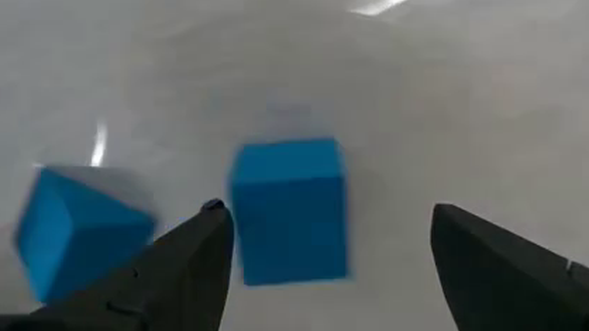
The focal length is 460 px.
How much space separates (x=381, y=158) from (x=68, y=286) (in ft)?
0.337

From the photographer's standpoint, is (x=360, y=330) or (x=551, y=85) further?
(x=360, y=330)

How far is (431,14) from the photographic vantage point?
0.131 m

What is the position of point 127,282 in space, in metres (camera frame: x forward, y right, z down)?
(0.067, -0.024, 0.017)

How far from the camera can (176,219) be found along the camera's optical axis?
0.157m

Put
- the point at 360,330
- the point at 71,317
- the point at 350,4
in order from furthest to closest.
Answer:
the point at 360,330, the point at 350,4, the point at 71,317

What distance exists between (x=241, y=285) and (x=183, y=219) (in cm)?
3.3

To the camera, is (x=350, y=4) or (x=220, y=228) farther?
(x=350, y=4)

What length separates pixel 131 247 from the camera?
14.7 centimetres

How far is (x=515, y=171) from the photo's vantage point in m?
0.151

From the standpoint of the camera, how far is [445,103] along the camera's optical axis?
0.142 m

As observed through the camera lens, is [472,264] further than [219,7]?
No

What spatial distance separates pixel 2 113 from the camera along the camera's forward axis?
0.465 ft

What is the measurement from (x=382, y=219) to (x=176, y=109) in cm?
7.7

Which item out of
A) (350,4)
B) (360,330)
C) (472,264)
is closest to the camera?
(472,264)

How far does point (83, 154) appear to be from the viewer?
14.7 centimetres

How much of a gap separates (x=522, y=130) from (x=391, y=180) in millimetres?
45

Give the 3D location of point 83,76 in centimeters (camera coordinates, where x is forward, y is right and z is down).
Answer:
(13.7, -6.4, -2.7)

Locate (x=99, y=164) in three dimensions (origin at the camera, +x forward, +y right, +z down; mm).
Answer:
(149, -64, -1)

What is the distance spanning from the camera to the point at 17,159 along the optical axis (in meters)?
0.148

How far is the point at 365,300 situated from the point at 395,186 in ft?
0.153

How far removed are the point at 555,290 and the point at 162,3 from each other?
4.64 inches

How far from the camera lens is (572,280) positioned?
6.8 cm
